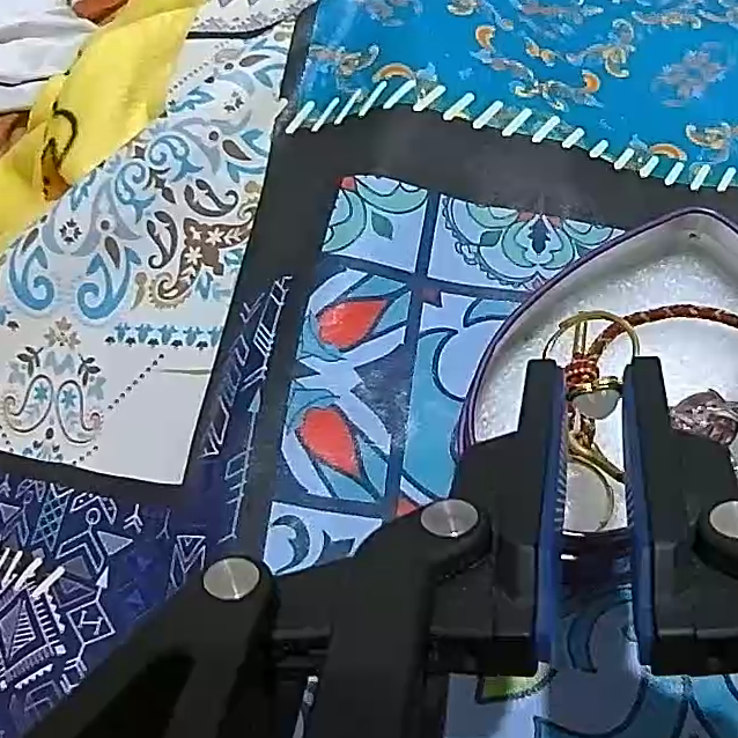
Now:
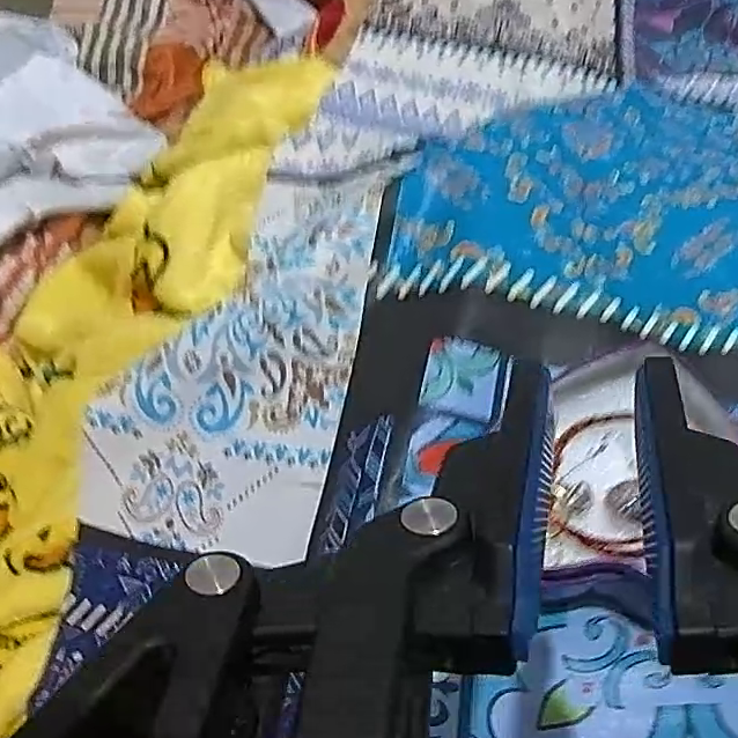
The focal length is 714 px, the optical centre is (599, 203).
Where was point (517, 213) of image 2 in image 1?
[457, 29]
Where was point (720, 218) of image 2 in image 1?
[706, 43]
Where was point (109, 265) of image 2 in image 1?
[28, 157]
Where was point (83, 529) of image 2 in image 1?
out of view
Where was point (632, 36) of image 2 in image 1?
out of view
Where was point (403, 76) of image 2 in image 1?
out of view
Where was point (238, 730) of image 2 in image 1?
on the gripper
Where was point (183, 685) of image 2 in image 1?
on the gripper
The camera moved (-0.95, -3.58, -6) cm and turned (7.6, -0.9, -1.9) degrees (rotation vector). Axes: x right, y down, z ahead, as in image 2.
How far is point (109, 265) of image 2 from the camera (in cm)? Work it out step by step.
Same point in image 1: (28, 157)
Lens distortion: too large to triangulate
Estimated depth: about 38.7 cm
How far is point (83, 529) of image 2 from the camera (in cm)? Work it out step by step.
Same point in image 1: out of view, so can't triangulate
Estimated depth: about 21.5 cm
